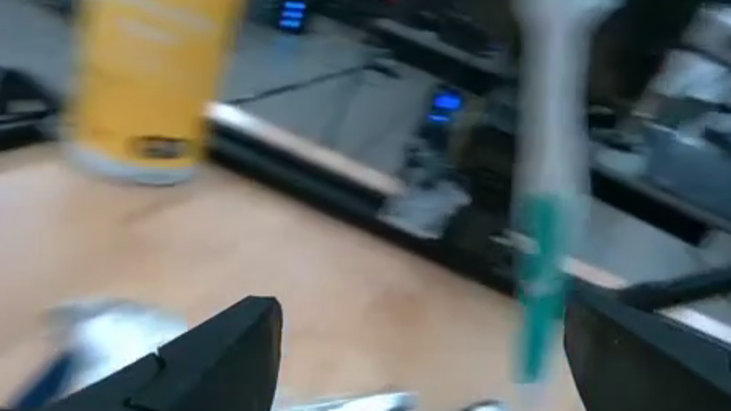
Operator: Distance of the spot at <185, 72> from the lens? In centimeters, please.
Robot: Depth: 40.1 cm.
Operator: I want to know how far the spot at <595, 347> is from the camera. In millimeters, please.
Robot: Approximately 92 mm.
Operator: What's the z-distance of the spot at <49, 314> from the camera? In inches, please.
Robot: 10.9 in from the camera.
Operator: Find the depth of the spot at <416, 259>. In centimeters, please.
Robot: Roughly 48.2 cm from the viewpoint.
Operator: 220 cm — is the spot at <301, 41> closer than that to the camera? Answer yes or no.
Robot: no
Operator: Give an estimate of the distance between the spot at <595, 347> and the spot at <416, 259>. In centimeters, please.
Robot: Straight line: 39.1 cm.
